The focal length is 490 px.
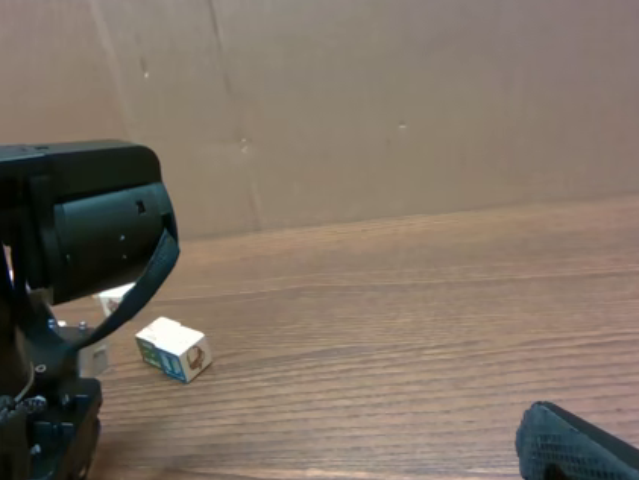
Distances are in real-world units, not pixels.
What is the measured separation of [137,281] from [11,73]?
1.772 feet

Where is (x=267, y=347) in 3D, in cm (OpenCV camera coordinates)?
(-4.5, 9.2, 42.3)

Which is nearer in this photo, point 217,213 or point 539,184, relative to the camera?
point 539,184

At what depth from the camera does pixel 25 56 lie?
0.583 metres

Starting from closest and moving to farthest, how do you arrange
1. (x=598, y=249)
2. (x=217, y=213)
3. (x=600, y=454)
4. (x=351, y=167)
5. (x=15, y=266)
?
1. (x=600, y=454)
2. (x=15, y=266)
3. (x=598, y=249)
4. (x=351, y=167)
5. (x=217, y=213)

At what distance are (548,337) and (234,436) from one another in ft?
0.802

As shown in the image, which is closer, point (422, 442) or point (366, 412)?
point (422, 442)

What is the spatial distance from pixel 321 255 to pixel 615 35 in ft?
1.234

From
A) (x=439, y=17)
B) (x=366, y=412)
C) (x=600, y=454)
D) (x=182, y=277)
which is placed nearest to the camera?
(x=600, y=454)

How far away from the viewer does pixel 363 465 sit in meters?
0.302

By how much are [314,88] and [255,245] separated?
201mm

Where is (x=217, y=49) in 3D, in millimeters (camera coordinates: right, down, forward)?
(-117, -218, 556)

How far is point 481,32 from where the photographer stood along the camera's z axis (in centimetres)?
52.8

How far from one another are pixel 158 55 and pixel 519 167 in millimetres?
441

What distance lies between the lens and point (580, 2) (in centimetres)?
50.9

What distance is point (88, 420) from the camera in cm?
23.6

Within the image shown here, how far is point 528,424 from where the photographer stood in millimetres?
96

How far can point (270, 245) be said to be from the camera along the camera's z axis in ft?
1.997

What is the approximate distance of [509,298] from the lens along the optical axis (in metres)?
0.438

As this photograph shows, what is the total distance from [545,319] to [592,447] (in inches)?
13.98

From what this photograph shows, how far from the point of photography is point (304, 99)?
574mm

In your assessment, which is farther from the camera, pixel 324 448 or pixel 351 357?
pixel 351 357

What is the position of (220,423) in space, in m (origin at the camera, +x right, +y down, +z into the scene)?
(-0.072, 0.132, 0.350)
